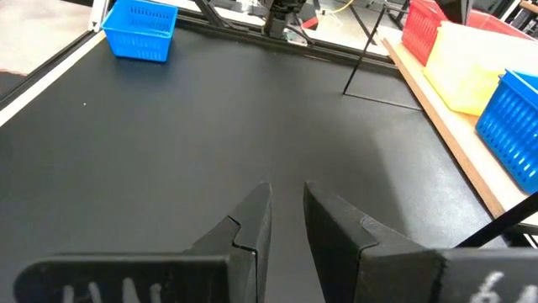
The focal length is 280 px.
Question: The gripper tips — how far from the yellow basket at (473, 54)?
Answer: Around 289 mm.

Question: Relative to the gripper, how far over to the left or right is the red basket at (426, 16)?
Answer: Right 213 mm.

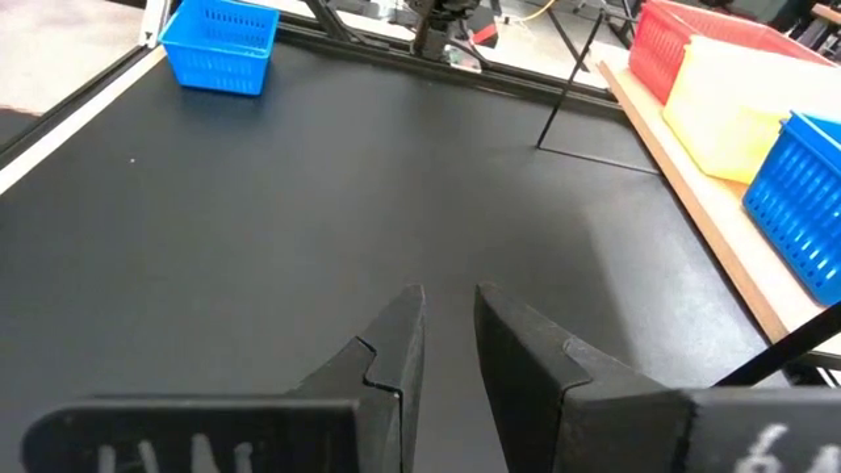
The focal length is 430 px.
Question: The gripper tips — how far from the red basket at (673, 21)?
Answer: Around 408 mm.

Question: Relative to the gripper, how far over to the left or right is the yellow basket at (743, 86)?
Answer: Right 206 mm.

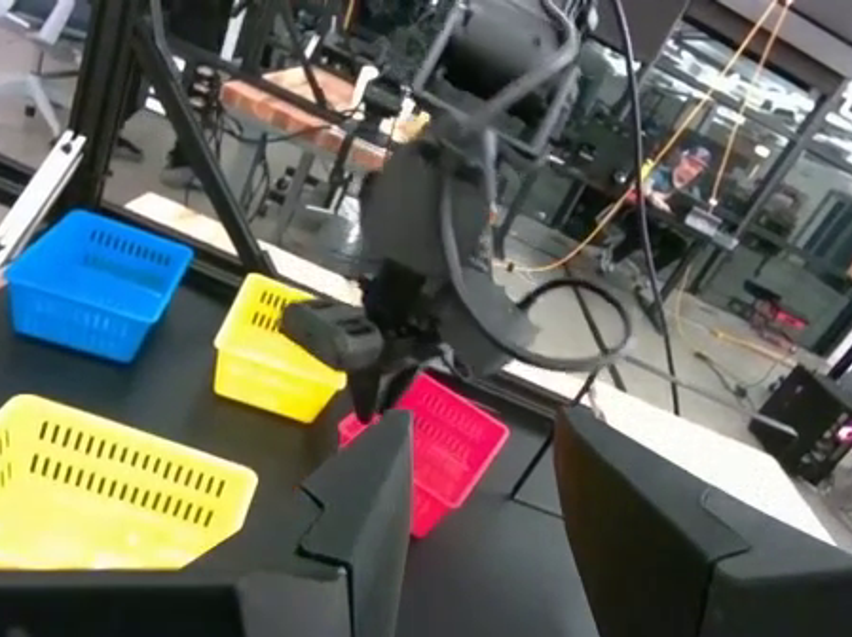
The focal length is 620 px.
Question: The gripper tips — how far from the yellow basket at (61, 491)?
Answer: Around 386 mm.

